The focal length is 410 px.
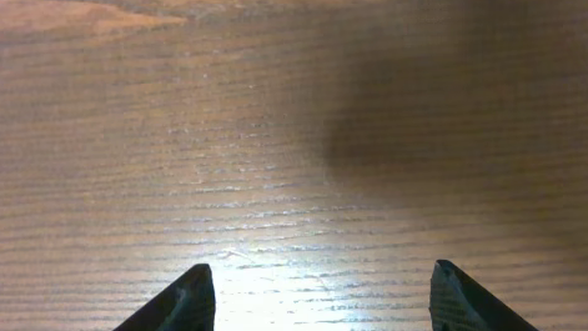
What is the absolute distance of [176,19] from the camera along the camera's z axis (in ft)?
0.596

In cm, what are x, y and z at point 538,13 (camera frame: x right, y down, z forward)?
(10.4, -6.5, 16.2)

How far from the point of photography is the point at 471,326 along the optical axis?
0.070m

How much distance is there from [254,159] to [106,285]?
0.085 metres

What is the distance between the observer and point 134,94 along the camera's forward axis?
184 millimetres

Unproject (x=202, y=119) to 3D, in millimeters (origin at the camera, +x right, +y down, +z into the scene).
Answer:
(-40, -20, 180)

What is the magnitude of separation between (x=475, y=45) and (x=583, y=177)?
71mm

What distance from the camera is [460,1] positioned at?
0.544ft

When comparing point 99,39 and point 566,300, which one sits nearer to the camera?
point 566,300

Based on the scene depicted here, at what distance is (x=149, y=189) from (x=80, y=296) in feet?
0.184

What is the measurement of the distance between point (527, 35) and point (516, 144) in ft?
0.153

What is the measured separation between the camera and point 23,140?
0.190 m

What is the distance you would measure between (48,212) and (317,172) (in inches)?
4.81

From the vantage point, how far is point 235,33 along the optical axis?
0.178m

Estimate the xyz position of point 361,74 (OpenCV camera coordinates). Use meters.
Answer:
(0.029, -0.039, 0.171)

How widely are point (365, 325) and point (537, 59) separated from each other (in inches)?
5.24

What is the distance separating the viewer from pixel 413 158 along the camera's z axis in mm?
168

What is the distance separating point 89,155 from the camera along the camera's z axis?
186 millimetres

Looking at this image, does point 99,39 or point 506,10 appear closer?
point 506,10

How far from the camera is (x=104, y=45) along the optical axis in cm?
18.6
